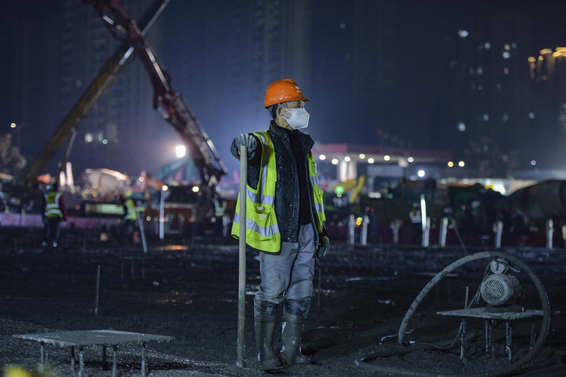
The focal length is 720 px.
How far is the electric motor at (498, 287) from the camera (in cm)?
587.9
